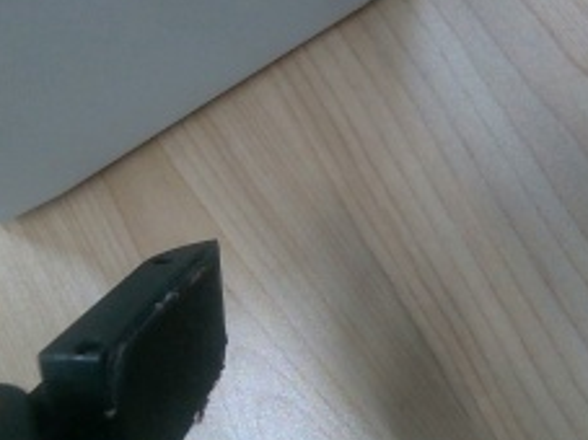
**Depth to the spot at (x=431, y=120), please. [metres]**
0.164 metres

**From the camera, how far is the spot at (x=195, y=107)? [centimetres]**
17.3 centimetres

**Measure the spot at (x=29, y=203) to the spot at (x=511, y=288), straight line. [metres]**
0.137 metres

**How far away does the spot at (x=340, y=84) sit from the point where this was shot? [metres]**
0.172 metres

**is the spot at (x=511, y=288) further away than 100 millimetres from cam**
Yep

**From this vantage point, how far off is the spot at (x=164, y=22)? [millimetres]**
134 millimetres

